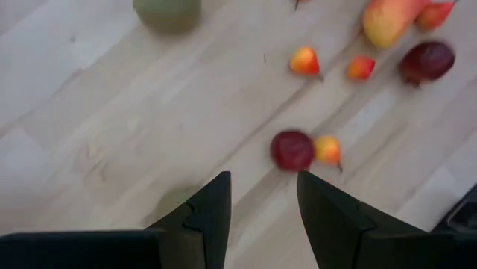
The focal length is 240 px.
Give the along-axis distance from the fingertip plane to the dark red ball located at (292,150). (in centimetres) The gripper's remaining advance to be level with the dark red ball located at (292,150) is 13.3 cm.
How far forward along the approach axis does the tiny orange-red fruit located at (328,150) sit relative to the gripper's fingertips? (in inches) Counting only the direction the gripper points, the tiny orange-red fruit located at (328,150) is ahead of the jaw tips by 6.0 in.
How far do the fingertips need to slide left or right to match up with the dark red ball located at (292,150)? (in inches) In the left-right direction, the dark red ball located at (292,150) is displaced from the claw by 1.7 in to the right.
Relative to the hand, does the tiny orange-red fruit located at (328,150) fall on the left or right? The tiny orange-red fruit located at (328,150) is positioned to the gripper's right.
